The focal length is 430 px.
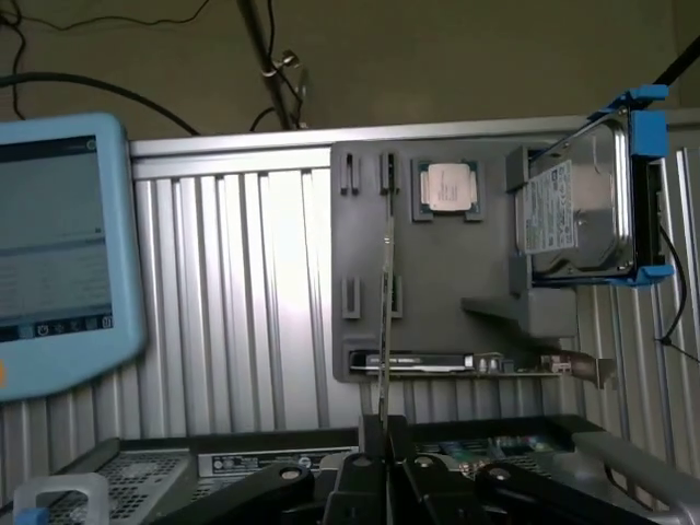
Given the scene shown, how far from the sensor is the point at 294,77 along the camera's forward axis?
49.87 inches

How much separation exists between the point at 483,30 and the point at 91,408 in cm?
141.0

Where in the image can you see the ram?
(386, 317)

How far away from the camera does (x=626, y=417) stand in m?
0.40

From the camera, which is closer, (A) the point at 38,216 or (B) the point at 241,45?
(A) the point at 38,216

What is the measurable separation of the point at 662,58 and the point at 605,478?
4.963 feet

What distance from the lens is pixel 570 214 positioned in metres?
0.30

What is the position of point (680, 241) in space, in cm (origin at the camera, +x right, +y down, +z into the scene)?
(31.8, -2.5, 40.8)

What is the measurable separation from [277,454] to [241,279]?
0.16 metres

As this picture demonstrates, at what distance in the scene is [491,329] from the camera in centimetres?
38.6

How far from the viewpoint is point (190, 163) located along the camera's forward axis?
1.291 feet

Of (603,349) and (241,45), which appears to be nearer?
(603,349)

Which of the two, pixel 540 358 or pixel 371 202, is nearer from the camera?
pixel 540 358

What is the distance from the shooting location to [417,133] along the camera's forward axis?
1.308 feet

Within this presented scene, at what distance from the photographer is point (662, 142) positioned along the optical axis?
9.50 inches

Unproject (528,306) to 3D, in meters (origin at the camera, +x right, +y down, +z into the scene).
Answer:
(0.106, 0.023, 0.253)

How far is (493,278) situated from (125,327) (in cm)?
31.8

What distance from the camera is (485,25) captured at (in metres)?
1.30
